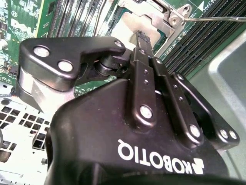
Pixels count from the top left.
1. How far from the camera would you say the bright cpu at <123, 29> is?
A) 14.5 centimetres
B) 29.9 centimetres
A) 14.5 centimetres
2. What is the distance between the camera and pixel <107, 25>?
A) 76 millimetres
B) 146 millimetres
B) 146 millimetres
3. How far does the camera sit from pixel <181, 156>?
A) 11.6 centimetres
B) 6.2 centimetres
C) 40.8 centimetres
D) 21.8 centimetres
B) 6.2 centimetres
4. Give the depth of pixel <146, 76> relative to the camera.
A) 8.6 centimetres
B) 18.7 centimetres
A) 8.6 centimetres
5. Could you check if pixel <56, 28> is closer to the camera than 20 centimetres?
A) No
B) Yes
B) Yes
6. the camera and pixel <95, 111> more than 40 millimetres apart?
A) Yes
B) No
A) Yes
